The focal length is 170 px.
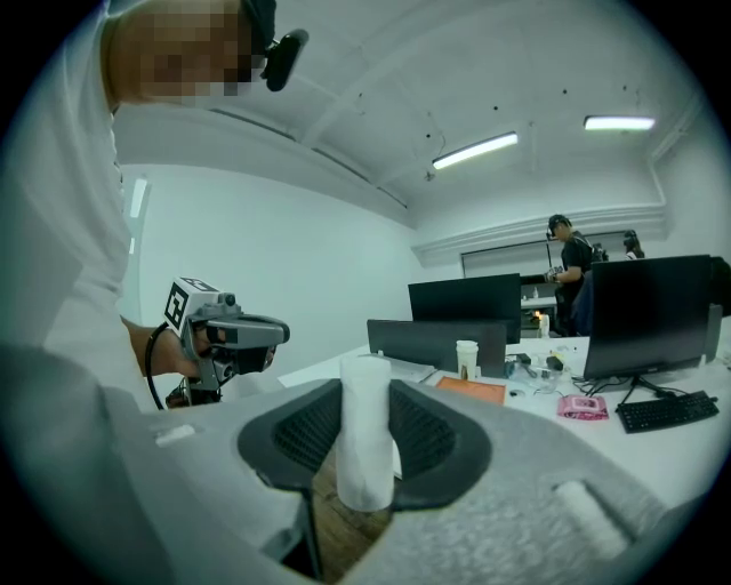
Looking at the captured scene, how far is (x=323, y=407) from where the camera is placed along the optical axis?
0.083 m

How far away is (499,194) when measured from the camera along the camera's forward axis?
102.65 inches

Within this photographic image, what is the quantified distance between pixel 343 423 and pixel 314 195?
2350 millimetres

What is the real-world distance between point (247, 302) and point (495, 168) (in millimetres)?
4530

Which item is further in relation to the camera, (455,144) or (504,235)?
(504,235)

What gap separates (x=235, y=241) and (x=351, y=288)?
1.385 m

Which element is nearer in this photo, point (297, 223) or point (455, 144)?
point (297, 223)

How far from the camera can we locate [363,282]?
93.45 inches

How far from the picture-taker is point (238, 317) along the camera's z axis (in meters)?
0.234

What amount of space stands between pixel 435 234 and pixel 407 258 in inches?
37.12

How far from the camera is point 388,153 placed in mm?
2445

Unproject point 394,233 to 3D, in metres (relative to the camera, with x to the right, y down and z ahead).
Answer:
(0.475, -1.106, 3.182)

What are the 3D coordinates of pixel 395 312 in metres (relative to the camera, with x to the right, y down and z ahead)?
(0.432, 0.351, 2.825)

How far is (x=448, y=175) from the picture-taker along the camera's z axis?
295.5 cm

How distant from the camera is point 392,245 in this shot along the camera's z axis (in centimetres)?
305.0

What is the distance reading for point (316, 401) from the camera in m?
0.077

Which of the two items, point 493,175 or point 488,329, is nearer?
point 488,329

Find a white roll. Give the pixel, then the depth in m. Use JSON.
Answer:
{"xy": [367, 440], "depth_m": 0.090}
